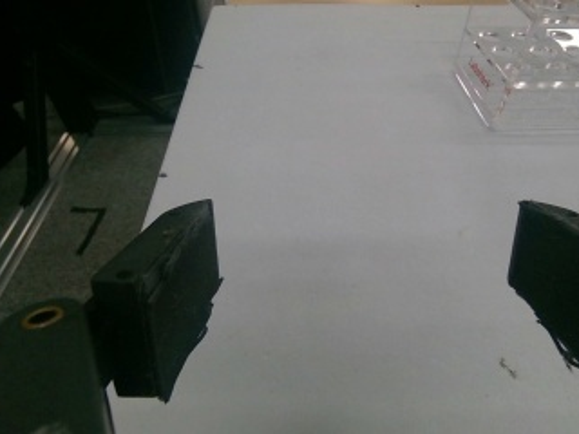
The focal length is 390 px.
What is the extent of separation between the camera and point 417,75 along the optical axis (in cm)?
29.3

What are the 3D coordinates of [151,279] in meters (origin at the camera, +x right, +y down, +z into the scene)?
(-0.023, 0.011, 0.069)

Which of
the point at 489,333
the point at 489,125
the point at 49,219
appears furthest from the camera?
the point at 49,219

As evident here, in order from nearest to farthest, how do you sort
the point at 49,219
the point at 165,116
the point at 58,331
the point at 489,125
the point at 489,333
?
the point at 58,331
the point at 489,333
the point at 489,125
the point at 49,219
the point at 165,116

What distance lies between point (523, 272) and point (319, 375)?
83 millimetres

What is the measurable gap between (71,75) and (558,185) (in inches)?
55.54

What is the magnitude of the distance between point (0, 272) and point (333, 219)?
3.576ft

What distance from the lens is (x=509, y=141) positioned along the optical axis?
0.767 feet

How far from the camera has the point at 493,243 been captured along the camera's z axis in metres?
0.182

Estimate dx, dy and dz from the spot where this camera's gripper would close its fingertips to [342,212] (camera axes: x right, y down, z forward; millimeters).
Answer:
(8, -4, 89)

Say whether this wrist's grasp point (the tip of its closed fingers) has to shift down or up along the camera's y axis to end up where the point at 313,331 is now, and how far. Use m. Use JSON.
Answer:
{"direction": "down", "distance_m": 0.044}

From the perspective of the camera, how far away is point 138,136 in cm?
136.8

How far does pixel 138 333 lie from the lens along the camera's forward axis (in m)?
0.068

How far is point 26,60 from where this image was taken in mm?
1086

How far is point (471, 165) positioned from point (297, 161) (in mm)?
101

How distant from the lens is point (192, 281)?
0.271 feet

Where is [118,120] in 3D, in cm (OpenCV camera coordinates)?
(-59.9, -34.2, 143.8)

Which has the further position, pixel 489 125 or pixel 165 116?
pixel 165 116

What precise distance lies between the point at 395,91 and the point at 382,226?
133 mm

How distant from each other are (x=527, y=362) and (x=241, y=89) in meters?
0.239

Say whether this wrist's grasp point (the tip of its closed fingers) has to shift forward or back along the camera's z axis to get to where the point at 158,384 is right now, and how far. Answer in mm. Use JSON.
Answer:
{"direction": "back", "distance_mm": 40}

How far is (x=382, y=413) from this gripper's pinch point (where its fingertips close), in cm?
7.1

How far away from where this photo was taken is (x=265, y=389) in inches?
5.58

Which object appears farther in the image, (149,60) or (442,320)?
(149,60)

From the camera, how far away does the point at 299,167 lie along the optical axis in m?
0.224

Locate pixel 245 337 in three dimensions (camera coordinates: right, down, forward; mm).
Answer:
(-17, 47, 156)
